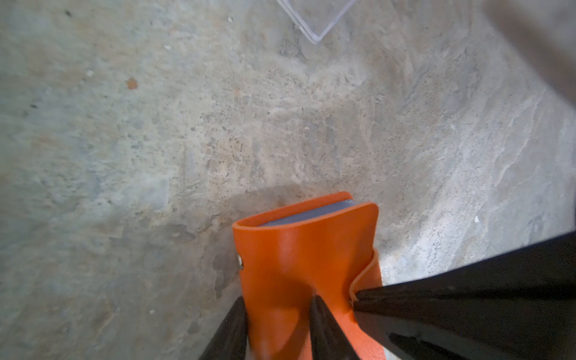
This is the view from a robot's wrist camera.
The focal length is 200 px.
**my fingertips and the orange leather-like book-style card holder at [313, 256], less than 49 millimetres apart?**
Yes.

